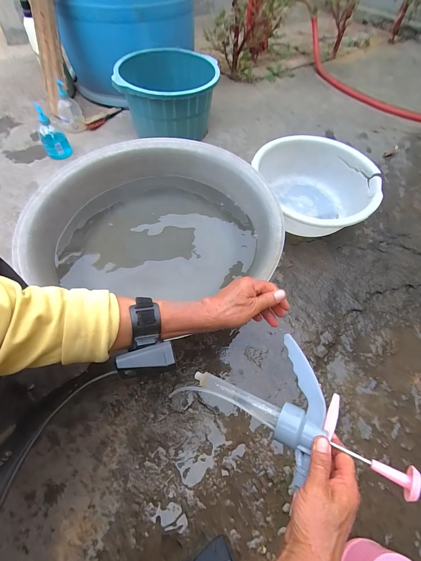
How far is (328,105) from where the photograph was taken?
1.300m

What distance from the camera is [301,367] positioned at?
0.359 metres

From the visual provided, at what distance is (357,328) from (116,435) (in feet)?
2.072

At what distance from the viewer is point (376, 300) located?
29.15 inches

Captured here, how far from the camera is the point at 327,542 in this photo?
0.801 feet

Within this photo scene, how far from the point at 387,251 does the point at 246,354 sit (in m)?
0.582

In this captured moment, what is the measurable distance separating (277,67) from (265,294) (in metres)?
1.858

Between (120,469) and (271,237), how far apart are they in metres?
0.555

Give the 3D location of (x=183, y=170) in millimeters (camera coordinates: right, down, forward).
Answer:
(-79, -318, 751)

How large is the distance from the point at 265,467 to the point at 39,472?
0.423m

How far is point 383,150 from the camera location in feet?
3.576

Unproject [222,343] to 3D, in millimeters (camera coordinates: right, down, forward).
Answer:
(28, 151, 620)

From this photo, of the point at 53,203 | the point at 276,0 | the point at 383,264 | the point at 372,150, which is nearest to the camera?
the point at 53,203

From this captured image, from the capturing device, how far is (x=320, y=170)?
91.1cm

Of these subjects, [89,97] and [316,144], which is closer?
[316,144]

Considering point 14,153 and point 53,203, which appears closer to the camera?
point 53,203

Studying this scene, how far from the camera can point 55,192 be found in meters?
0.635

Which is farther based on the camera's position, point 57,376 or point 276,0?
point 276,0

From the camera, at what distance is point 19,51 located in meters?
1.513

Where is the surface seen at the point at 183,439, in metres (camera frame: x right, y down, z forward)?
(-0.055, 0.317, 0.521)

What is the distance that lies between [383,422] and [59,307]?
68.7 cm

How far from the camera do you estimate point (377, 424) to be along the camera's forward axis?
0.576m

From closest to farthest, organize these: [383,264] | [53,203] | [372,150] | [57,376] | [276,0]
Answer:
[57,376] < [53,203] < [383,264] < [372,150] < [276,0]
